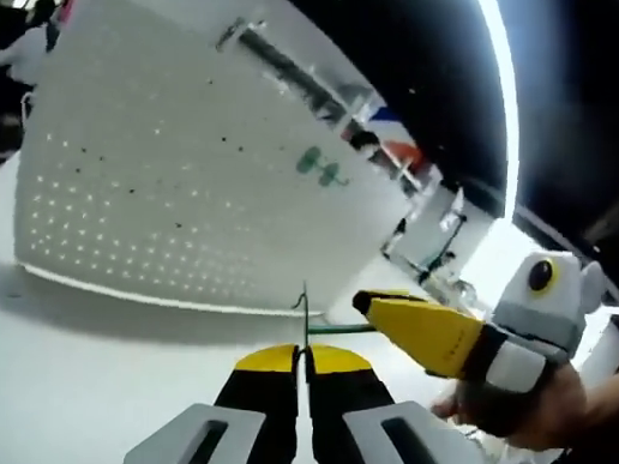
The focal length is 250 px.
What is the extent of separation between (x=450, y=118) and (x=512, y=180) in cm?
130.2

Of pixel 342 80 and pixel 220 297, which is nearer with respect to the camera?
pixel 220 297

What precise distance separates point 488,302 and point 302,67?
510.6cm

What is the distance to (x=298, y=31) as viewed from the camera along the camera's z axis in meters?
2.279

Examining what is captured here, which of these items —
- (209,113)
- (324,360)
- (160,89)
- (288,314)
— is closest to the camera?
(324,360)

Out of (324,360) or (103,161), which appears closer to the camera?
(324,360)

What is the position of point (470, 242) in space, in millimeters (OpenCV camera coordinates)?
(3495, 258, 4736)

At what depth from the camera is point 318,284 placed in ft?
1.885

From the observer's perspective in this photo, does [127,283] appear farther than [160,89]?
Yes

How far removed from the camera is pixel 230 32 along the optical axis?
6.117ft

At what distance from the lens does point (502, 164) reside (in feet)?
10.238

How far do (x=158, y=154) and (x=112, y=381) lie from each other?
0.283 metres

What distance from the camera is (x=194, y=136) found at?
26.0cm

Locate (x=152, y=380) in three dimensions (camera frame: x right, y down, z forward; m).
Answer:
(-0.197, 0.193, 0.241)

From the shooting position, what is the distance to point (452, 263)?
189.51 inches

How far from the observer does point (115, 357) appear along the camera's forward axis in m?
0.226

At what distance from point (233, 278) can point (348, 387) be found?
0.379 meters

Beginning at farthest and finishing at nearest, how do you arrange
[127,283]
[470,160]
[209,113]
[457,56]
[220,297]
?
[470,160], [457,56], [220,297], [127,283], [209,113]

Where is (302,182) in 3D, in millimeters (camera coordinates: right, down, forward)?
(-10, -75, 386)

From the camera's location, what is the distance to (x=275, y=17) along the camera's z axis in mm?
2048

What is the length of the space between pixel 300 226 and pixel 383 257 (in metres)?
1.770

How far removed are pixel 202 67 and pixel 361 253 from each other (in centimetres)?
50.8

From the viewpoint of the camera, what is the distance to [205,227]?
13.27 inches
